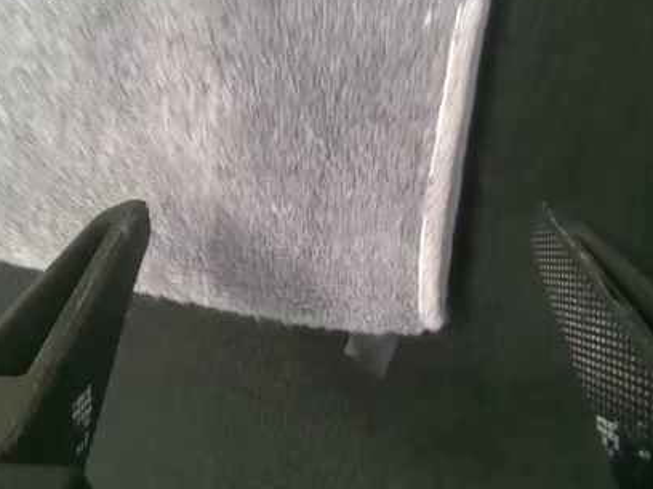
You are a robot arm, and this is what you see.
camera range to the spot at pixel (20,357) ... 0.08 m
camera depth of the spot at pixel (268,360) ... 0.16 m
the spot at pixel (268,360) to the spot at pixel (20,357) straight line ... 0.09 m
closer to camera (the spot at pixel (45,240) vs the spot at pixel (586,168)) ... the spot at pixel (586,168)
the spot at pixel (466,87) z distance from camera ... 0.12 m
